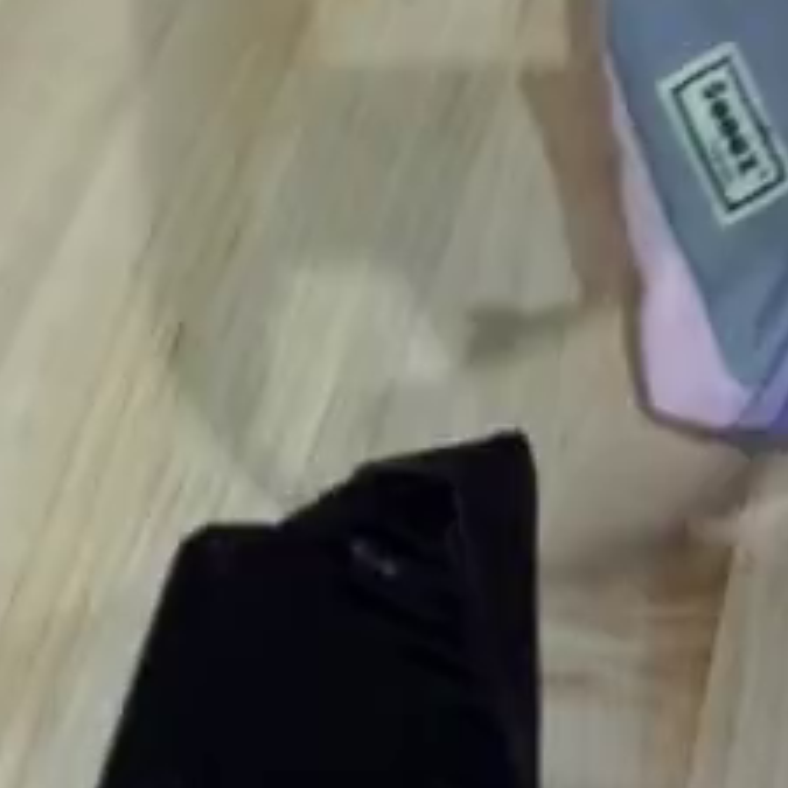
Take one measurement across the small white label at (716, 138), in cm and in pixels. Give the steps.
Actual size ≈ 2.0 cm
Opposite edges: (686, 153), (765, 116)
Size in the image = √((765 - 686)² + (153 - 116)²) = 87 px
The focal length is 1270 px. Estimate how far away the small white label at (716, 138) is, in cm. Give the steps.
Distance from the camera = focal length · actual size / size in the image = 1270 · 2.0 / 87 = 29.2 cm
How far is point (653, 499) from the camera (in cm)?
31.3
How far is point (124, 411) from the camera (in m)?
0.30
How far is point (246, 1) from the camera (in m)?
0.35
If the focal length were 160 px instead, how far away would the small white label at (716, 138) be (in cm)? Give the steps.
Distance from the camera = focal length · actual size / size in the image = 160 · 2.0 / 87 = 3.7 cm
